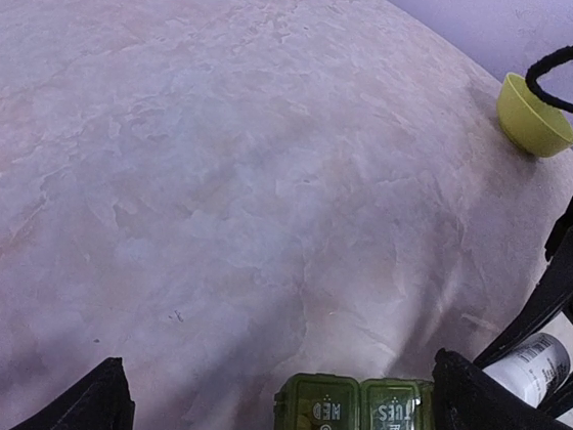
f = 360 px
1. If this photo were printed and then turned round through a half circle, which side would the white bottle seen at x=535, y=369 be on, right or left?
left
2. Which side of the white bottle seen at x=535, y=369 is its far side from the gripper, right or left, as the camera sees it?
right
